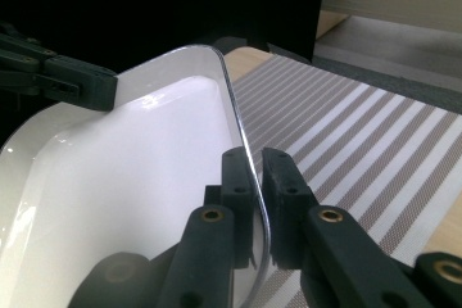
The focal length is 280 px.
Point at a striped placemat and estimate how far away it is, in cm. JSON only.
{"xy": [386, 152], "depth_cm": 28.7}
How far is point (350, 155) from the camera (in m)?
0.291
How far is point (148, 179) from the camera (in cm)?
16.3
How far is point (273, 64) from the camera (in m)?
0.436
